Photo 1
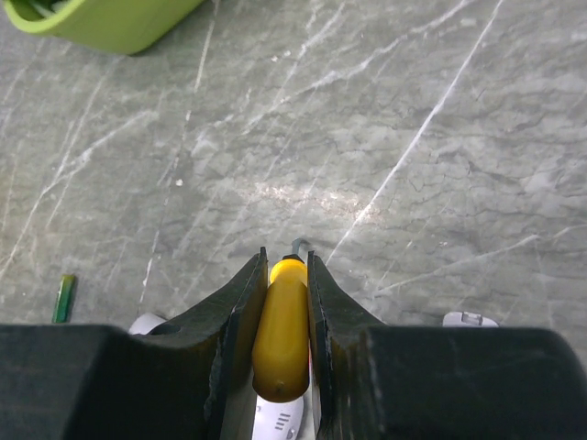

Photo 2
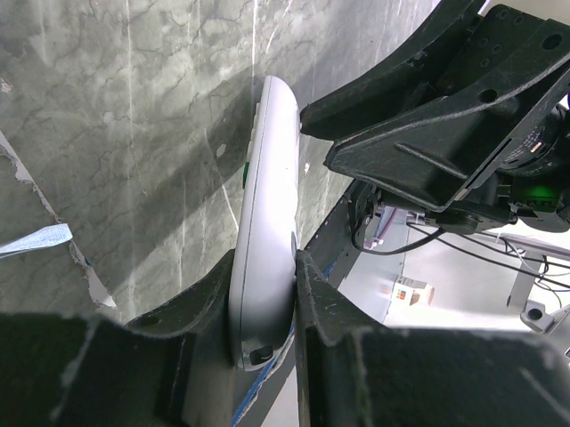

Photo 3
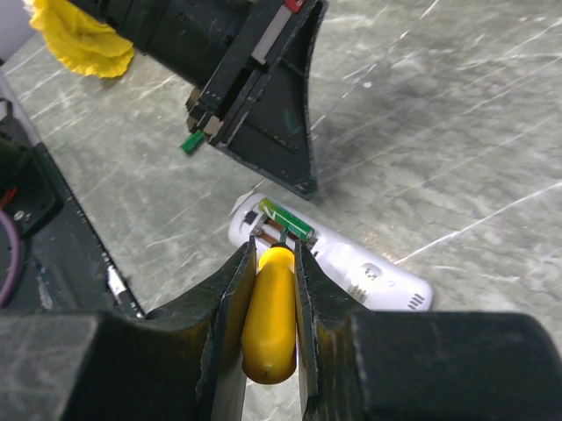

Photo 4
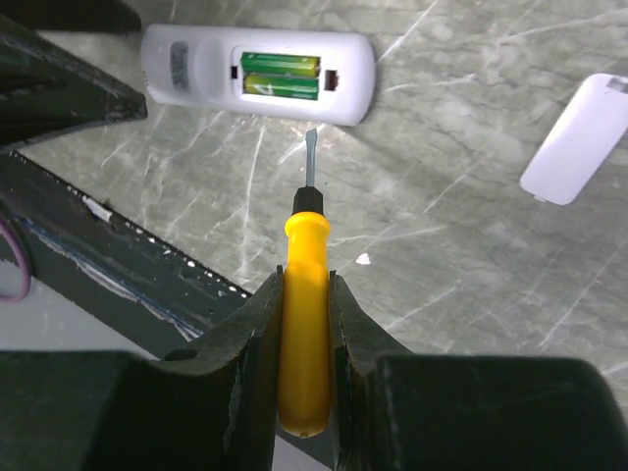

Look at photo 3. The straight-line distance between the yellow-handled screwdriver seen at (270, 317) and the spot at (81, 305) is 253 mm.
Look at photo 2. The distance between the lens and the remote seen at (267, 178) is 127 mm.
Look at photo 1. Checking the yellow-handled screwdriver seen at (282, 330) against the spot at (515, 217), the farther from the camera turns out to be the spot at (515, 217).
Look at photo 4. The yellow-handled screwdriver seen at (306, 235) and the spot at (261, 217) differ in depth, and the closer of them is the yellow-handled screwdriver seen at (306, 235).
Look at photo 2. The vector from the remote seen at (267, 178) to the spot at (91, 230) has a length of 69 mm.
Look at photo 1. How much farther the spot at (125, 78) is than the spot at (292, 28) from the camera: 66 mm.
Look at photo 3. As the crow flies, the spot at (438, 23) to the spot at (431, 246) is 190 mm.
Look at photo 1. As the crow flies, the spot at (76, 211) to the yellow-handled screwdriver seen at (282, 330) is 310 mm.
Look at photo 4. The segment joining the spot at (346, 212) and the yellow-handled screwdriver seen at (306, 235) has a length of 93 mm.
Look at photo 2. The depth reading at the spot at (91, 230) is 129 mm.
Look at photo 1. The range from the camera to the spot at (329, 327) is 76 mm.
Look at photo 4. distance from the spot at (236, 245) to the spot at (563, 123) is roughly 211 mm
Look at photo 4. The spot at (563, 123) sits 181 mm from the camera.
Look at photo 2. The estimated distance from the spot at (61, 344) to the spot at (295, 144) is 135 mm.
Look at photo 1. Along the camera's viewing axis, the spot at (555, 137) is 191 mm out.
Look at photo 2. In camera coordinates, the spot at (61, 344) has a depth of 32 mm.
